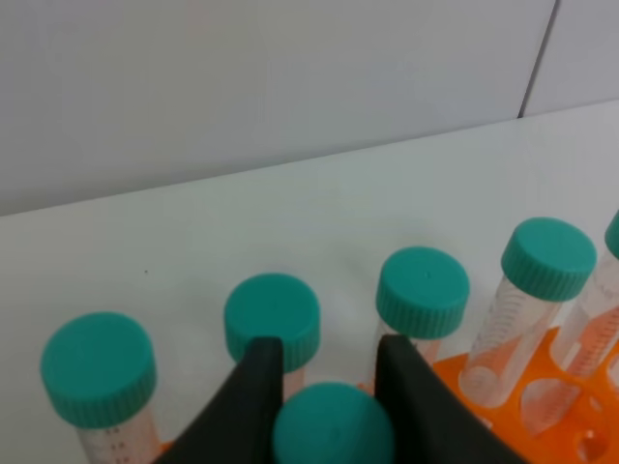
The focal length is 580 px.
I want to know how far the test tube at [334, 427] is from the camera. (in cm) Just the number.
9.9
Which is closer to where the photo was taken from, the spot at [525, 148] or the spot at [300, 32]?
spot at [300, 32]
What's the distance to the spot at [361, 335] from the camera position (cm)? Just the number.
27.8
Tell me the distance from the camera to the spot at [53, 176]. (in cm) Just the number.
33.1
Identify the one closer to the camera: the spot at [141, 276] or the spot at [351, 431].
spot at [351, 431]
Please report the distance between the lens and the spot at [211, 253]. (in cm) Just the number.
30.9
